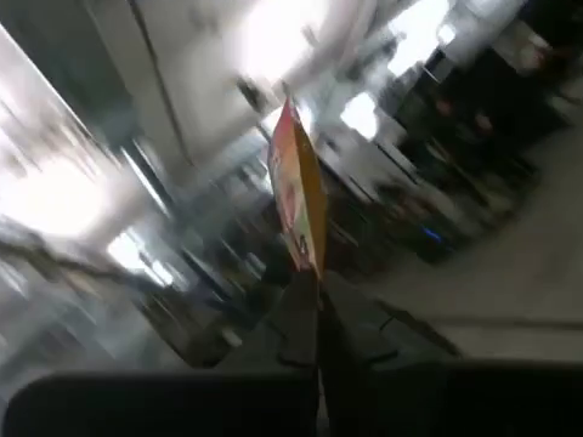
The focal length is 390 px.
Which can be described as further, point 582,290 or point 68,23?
point 582,290

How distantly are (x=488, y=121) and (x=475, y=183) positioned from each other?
29.76 inches

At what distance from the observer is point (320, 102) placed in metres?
4.961

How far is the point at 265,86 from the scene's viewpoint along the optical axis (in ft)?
13.549

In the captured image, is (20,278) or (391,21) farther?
(391,21)

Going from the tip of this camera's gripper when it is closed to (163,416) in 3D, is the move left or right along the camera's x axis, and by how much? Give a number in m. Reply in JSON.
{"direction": "left", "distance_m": 0.018}

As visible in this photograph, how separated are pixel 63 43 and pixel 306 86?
329.6 cm

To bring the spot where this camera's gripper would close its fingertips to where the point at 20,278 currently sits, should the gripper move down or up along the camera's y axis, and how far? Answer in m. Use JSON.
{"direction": "down", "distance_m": 0.533}

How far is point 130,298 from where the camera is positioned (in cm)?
415.2

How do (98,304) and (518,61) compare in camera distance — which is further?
(518,61)

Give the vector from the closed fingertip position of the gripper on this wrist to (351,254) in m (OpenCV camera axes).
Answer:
(0.737, 0.428, 4.839)

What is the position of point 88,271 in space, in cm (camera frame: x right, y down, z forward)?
(-163.3, 42.3, 308.6)

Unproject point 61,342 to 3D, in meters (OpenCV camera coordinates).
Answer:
(-2.343, 1.266, 3.887)

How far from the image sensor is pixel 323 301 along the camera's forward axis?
0.281ft

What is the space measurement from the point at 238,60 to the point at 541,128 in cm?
363.7

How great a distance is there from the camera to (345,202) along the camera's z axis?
4967 mm

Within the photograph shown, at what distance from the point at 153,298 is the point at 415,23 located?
4387 millimetres

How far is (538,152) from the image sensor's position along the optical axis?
471.0 cm

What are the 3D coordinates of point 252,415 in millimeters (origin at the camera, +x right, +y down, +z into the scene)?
(-4, 18, 35)

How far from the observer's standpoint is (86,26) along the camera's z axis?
1733 millimetres

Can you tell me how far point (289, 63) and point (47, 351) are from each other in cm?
383.3

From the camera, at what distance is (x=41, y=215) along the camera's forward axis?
2.933 metres

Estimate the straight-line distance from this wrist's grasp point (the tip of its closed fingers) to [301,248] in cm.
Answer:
1.2

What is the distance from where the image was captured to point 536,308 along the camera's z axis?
2.624 metres

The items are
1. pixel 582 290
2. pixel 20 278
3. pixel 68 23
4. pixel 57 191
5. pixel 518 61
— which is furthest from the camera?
pixel 518 61

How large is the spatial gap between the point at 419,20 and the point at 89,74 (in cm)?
407.1

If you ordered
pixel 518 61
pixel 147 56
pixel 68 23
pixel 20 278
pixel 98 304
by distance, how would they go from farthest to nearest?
pixel 518 61 → pixel 98 304 → pixel 20 278 → pixel 147 56 → pixel 68 23
